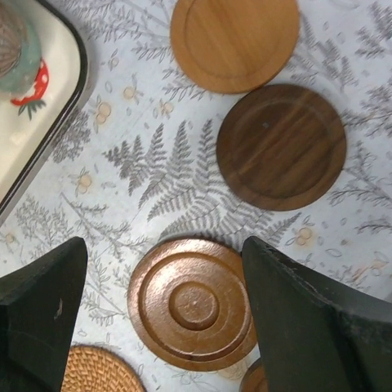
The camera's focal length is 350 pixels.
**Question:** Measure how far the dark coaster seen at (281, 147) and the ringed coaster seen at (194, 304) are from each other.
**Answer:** Looks like 139mm.

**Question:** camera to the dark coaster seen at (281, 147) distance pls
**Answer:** Estimated at 259mm.

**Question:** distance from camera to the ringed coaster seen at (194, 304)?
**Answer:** Looks like 283mm.

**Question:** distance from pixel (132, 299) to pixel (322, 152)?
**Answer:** Around 184mm, point to point.

